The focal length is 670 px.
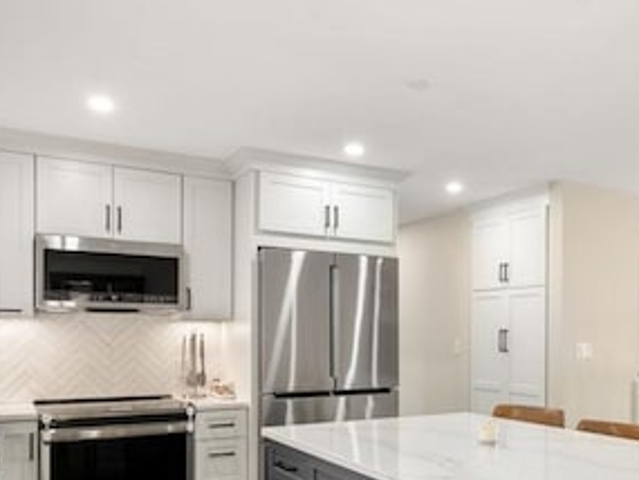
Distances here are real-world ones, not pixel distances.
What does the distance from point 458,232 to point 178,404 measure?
3181 mm

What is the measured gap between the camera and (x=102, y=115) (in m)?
3.96

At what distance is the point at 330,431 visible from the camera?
9.61 ft

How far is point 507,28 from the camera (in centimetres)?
255

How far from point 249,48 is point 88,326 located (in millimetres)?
2483

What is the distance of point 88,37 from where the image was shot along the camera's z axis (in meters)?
2.98

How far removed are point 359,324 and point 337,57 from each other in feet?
6.78

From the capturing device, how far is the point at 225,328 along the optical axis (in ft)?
16.1

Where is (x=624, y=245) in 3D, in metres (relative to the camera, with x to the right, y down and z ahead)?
(2.48, 0.03, 5.11)

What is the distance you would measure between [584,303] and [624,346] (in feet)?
1.94

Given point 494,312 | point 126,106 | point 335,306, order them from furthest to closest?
point 494,312 → point 335,306 → point 126,106

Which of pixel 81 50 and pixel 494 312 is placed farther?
pixel 494 312

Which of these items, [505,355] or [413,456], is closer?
[413,456]

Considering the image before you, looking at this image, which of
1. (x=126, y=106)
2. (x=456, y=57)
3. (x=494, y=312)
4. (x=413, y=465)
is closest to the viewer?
(x=413, y=465)

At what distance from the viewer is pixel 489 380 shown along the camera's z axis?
5409 mm

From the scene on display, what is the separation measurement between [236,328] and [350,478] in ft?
8.01

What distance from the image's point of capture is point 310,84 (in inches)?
130

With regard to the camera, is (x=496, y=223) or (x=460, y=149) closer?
(x=460, y=149)

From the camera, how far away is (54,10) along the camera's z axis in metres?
2.78

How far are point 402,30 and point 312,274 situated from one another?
83.0 inches

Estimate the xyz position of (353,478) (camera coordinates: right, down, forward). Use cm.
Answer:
(12, 84, 228)

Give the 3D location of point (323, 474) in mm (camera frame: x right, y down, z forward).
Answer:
(23, 897, 2515)

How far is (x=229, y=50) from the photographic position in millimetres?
3004
